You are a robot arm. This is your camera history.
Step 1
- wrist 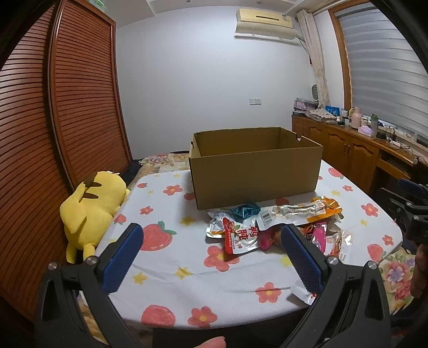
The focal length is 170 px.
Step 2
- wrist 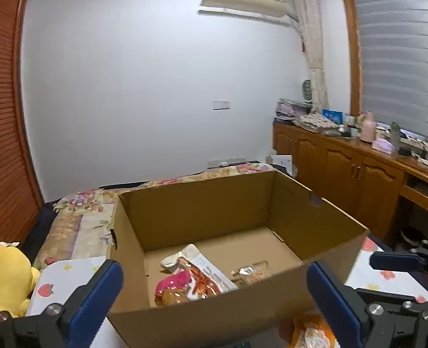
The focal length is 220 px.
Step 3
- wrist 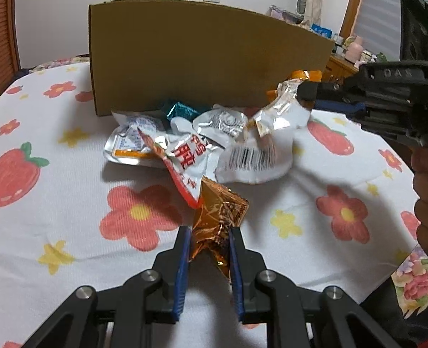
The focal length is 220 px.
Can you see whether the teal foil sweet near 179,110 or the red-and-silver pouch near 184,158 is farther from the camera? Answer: teal foil sweet
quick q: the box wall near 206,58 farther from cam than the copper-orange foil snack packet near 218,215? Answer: yes
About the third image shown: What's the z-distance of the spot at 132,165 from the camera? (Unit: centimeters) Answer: 17.1
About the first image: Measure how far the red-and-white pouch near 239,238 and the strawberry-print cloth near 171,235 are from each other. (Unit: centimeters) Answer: 13.0
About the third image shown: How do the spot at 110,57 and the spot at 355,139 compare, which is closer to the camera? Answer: spot at 110,57
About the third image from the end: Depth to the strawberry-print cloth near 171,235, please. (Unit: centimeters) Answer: 29.4
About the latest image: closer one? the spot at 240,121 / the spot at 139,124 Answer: spot at 139,124
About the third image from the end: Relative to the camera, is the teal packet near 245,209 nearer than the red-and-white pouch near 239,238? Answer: no
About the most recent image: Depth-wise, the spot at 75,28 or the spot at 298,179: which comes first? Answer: spot at 298,179
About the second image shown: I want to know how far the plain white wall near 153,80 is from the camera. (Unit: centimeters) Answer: 181.8
